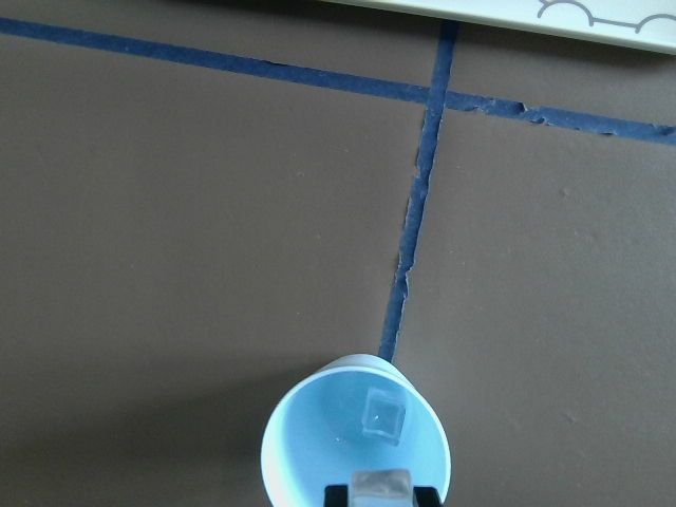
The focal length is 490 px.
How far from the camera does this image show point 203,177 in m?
0.290

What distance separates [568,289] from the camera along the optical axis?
0.893 ft

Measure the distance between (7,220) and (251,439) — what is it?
20.0cm

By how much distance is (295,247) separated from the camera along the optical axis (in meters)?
0.285

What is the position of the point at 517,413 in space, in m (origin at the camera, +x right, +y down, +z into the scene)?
(0.099, 0.091, 0.273)

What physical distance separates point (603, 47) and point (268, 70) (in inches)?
7.48

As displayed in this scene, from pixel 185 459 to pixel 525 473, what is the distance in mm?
195

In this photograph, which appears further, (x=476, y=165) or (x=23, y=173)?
(x=23, y=173)

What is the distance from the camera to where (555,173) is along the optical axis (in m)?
0.273

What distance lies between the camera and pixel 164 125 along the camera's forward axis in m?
0.292

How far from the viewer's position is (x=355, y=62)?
28.3 centimetres

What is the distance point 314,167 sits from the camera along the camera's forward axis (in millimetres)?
284

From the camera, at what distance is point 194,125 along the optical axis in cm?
29.0

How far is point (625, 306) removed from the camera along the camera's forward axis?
0.884 feet

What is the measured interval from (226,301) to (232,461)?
9.3 cm

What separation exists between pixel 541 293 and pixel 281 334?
0.489 ft

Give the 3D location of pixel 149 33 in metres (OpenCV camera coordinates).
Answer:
(-0.114, -0.132, 0.294)

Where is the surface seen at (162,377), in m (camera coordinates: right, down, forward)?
(-0.105, 0.075, 0.289)

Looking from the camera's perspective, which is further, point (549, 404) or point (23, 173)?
point (23, 173)

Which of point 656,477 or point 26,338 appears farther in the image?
point 26,338

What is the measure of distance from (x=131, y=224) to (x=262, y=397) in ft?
0.424
